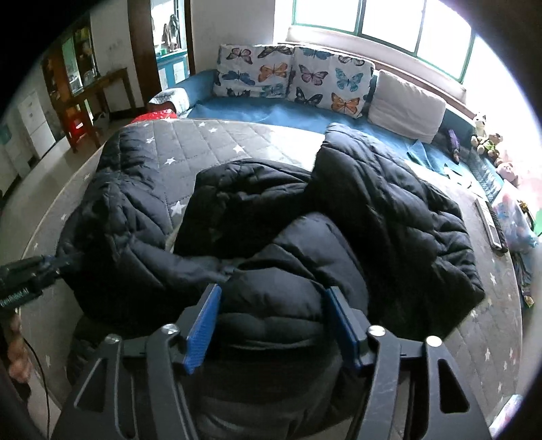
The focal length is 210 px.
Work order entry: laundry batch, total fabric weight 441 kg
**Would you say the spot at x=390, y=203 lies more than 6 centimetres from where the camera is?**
Yes

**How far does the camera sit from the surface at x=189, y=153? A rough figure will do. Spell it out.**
Thirty-five centimetres

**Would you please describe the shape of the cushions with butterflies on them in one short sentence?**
The butterfly cushions are roughly square.

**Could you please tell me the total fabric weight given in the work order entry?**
441 kg

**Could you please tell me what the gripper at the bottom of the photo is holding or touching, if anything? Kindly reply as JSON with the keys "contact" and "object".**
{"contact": true, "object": "black puffy quilted fabric item"}

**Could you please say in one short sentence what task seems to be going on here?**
A robot seems to be handling a dark quilted fabric item, perhaps to spread it out or fold it.

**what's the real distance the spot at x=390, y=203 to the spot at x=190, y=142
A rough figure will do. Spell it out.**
Thirty-eight centimetres

